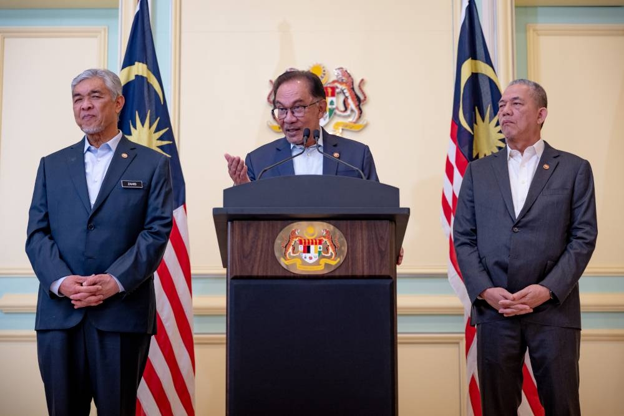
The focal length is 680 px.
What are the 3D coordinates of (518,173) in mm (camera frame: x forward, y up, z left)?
(2908, 149, -880)

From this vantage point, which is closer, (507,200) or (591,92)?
(507,200)

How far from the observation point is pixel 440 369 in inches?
159

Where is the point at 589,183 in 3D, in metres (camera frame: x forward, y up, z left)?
(2.80, 0.10, -1.14)

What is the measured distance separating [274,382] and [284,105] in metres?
1.27

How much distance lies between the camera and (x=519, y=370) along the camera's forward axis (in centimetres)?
274

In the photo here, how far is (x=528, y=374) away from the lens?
3547 mm

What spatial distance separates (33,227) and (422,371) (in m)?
2.42

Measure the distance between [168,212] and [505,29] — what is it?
8.35 ft

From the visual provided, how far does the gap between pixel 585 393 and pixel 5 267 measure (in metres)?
3.64

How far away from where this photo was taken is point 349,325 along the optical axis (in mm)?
1778

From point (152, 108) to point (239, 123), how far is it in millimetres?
627

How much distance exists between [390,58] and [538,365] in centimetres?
221

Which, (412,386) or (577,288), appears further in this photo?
(412,386)

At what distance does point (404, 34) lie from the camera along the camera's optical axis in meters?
4.21

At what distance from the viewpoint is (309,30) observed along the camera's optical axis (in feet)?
13.8

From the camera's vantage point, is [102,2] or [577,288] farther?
[102,2]

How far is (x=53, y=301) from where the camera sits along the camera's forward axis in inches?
95.9

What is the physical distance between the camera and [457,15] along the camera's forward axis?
4180mm

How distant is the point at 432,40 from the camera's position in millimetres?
4203

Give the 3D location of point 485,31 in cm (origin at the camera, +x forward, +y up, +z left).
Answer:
(418, 108, -106)
